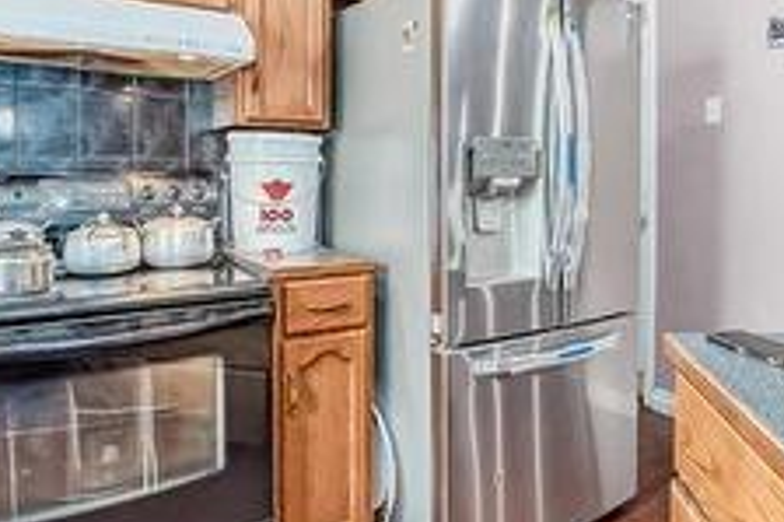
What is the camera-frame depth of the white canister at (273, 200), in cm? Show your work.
Edge pixels: (272, 129), (272, 254)
True size parallel to the image plane ≈ 39.1 cm
Apparent size = 254 − 129 = 125 px
Focal length ≈ 690 px
Depth = focal length × true size ÷ apparent size = 690 × 39.1 ÷ 125 = 215.8 cm
